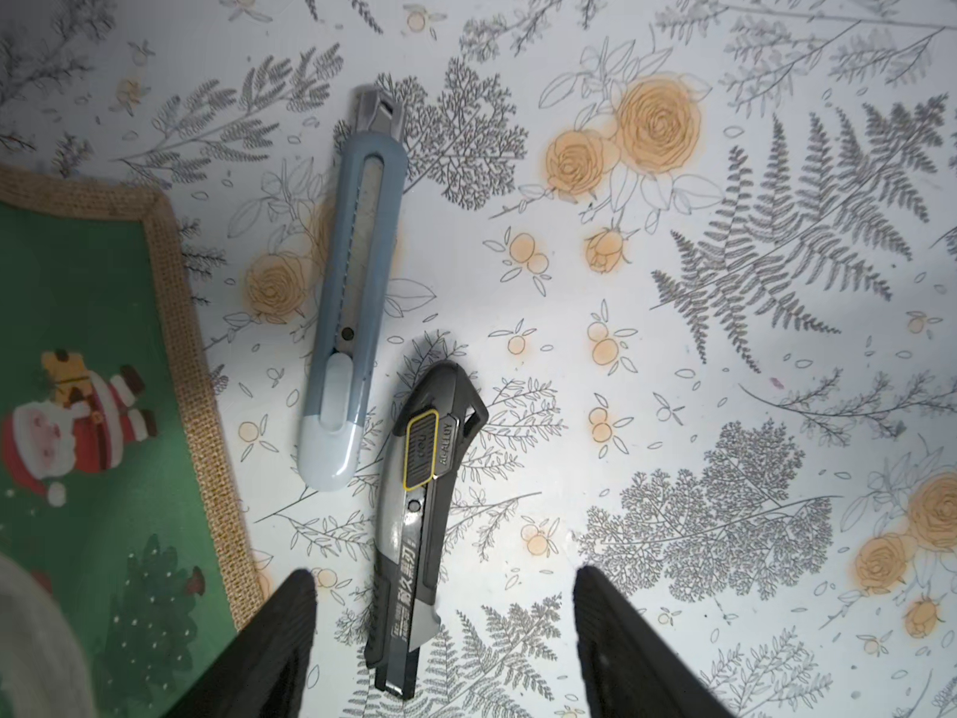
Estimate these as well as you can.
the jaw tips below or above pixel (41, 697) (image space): Above.
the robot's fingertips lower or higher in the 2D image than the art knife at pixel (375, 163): Lower.
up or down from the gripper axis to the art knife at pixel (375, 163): Up.
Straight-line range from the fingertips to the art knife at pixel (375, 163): 0.15 metres.
